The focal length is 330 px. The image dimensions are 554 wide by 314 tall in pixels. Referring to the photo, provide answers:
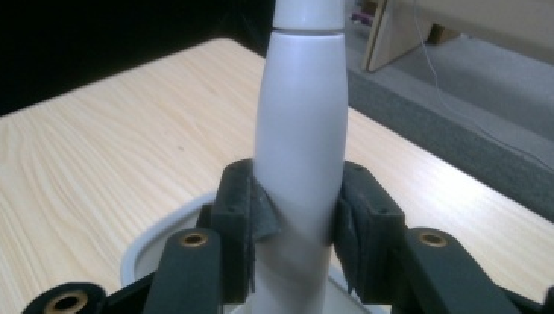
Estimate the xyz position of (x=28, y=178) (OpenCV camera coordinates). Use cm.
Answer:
(-24.5, 2.1, 31.2)

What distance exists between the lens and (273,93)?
0.265 feet

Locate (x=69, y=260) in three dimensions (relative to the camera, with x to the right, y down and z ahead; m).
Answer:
(-0.170, 0.084, 0.258)

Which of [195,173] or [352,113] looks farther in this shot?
[352,113]

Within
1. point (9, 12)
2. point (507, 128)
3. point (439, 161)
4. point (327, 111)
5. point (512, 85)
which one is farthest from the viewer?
point (512, 85)

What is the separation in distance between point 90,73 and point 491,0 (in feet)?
4.010

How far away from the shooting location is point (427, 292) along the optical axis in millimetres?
59

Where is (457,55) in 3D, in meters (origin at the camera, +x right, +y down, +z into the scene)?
(0.891, -0.503, 1.674)

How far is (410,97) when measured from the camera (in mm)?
1420

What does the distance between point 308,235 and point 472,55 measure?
193.0 centimetres

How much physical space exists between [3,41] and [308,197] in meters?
0.521

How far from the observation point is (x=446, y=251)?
67mm

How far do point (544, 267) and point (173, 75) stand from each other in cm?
44.7

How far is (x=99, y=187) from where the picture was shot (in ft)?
1.015

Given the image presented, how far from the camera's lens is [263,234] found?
86 millimetres

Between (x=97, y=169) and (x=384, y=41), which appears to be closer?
(x=97, y=169)

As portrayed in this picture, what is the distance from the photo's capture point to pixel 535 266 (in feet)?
0.930

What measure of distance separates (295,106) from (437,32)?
186.4cm

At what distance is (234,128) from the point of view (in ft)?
1.239

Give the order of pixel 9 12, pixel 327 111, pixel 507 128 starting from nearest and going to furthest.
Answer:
pixel 327 111, pixel 9 12, pixel 507 128

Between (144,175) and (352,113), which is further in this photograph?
(352,113)

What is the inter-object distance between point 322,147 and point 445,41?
196.1 cm

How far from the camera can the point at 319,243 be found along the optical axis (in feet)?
0.305
